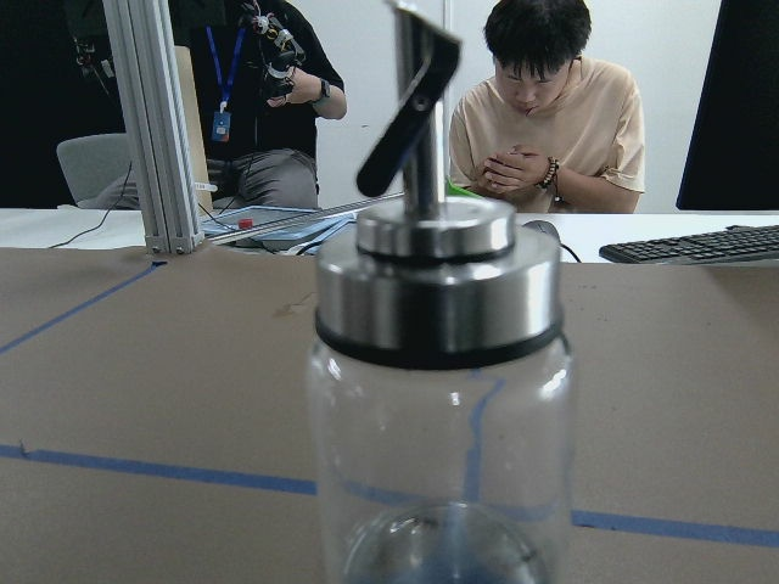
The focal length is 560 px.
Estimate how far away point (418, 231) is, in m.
0.101
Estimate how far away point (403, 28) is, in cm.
10.2
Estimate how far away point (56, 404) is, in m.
0.380
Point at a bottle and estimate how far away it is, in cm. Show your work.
Location: (440, 382)
Edges: (319, 293), (556, 293)
Size in the image = 556 − 319 = 237 px
True size ≈ 4.6 cm
Distance = focal length × true size / size in the image = 560 × 4.6 / 237 = 10.9 cm
